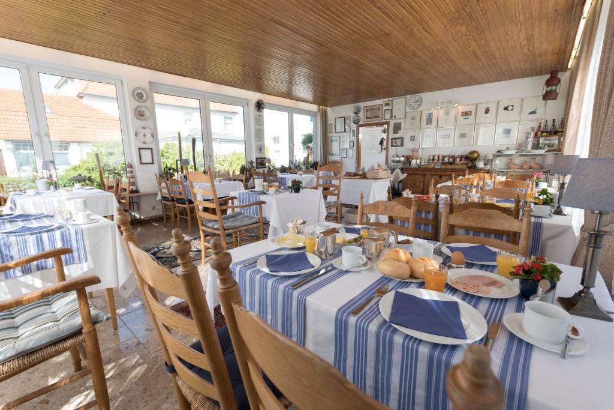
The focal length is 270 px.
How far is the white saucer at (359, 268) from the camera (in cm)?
103.3
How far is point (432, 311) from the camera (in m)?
0.698
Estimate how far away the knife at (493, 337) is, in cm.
63.9
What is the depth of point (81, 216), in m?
1.682
